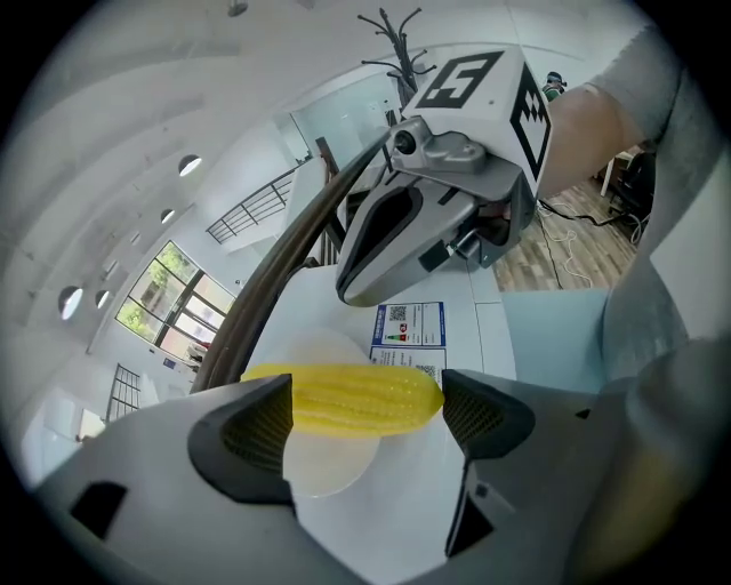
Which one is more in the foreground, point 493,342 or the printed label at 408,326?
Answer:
point 493,342
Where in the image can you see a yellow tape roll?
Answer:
not in view
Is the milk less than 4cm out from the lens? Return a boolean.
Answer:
not in view
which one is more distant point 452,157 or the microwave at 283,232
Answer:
can't see any microwave
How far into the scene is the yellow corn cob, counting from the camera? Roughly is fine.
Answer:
roughly 9cm
